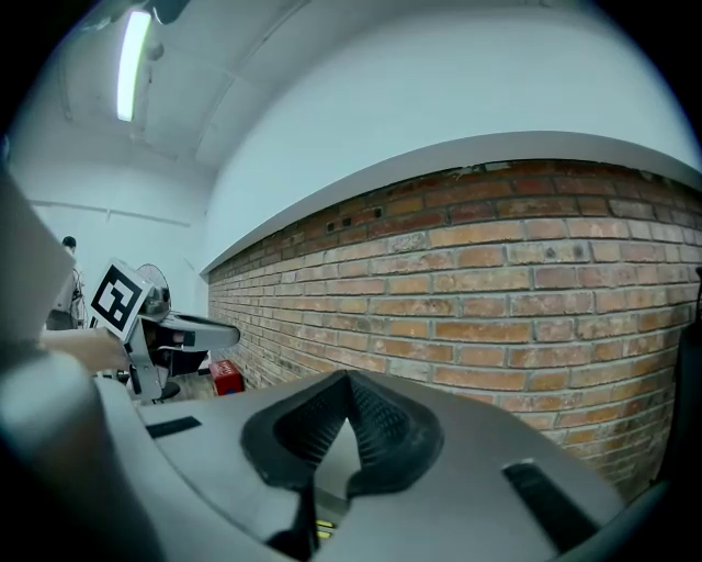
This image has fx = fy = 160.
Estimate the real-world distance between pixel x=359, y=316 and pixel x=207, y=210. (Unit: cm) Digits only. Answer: 269.7
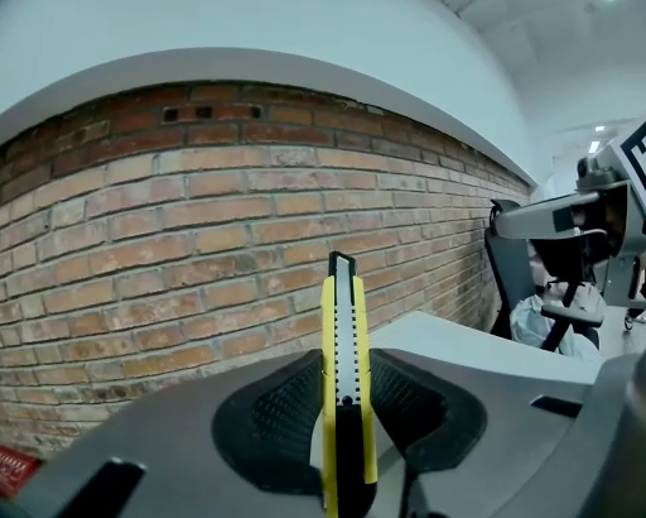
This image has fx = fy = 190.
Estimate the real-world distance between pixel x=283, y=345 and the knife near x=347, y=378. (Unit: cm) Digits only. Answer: 37.8
